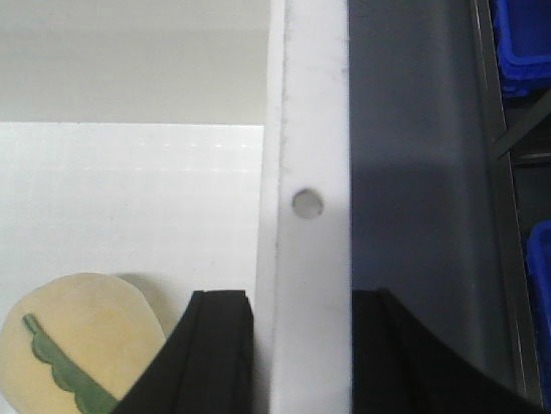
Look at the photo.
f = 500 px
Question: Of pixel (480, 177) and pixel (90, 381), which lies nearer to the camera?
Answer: Pixel (90, 381)

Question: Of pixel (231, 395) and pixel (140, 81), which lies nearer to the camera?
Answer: Pixel (231, 395)

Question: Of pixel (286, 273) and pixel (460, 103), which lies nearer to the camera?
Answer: Pixel (286, 273)

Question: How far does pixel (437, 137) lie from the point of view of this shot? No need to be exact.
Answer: 119 cm

